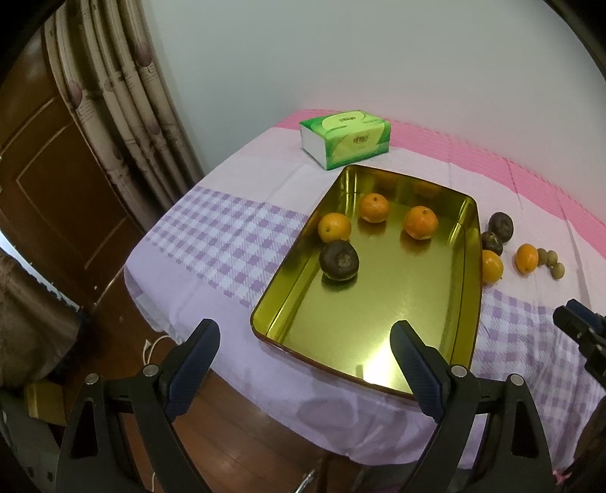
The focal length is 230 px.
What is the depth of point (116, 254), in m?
0.934
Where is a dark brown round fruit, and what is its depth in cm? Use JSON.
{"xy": [339, 262], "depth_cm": 22.3}
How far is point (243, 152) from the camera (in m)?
0.439
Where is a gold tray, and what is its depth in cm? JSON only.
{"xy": [335, 325], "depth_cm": 21.1}
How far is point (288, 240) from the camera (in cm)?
27.7
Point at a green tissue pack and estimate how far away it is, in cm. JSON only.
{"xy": [339, 139], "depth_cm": 32.0}
